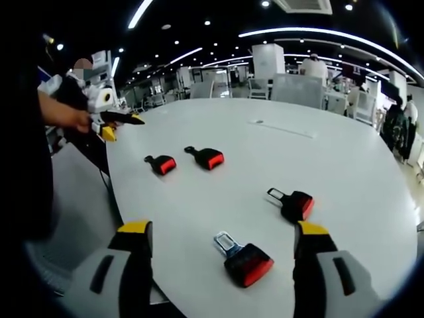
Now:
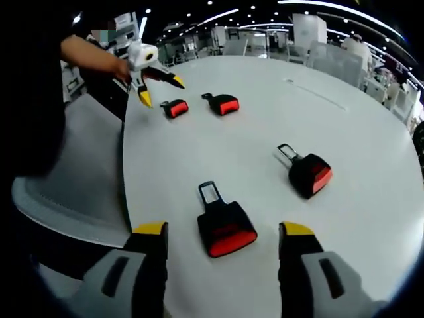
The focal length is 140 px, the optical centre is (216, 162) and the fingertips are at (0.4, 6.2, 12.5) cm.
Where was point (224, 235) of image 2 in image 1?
[251, 267]
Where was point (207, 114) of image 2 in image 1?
[194, 169]
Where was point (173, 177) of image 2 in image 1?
[184, 233]
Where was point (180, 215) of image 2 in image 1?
[205, 265]
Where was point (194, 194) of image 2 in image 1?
[211, 245]
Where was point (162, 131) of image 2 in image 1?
[157, 189]
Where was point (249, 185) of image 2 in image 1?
[252, 227]
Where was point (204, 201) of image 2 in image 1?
[223, 249]
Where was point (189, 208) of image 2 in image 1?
[210, 257]
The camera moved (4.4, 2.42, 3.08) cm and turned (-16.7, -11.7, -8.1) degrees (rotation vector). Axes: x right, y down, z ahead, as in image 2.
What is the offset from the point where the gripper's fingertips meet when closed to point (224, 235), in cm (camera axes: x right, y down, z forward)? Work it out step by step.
Match in image 1: (251, 267)
Lens distortion: too large to triangulate
Depth by eye ~ 10.7 cm
Right of the camera ~ 0.6 cm
Down from the camera ~ 6.2 cm
From the fingertips = (right, down, depth) - fingertips = (0.6, 6.2, 10.7) - (0.4, 6.2, 12.5) = (0.2, 0.0, -1.8) cm
If I closed now, would that point be between the fingertips? yes
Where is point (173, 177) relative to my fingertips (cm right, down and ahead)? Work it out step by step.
Match in image 1: (184, 233)
Lens distortion: too large to triangulate
Depth by eye ~ 19.9 cm
Right of the camera ~ -6.3 cm
Down from the camera ~ 2.3 cm
From the fingertips = (right, down, depth) - fingertips = (-6.3, 2.3, 19.9) - (0.4, 6.2, 12.5) = (-6.7, -3.9, 7.4) cm
If I closed now, would that point be between the fingertips? no
